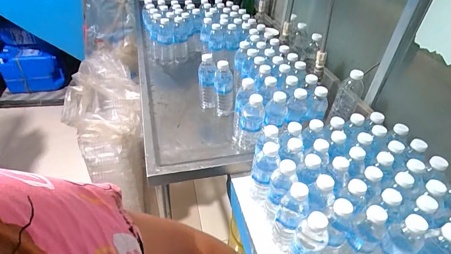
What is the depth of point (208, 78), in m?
0.875
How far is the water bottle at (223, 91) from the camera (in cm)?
86.3
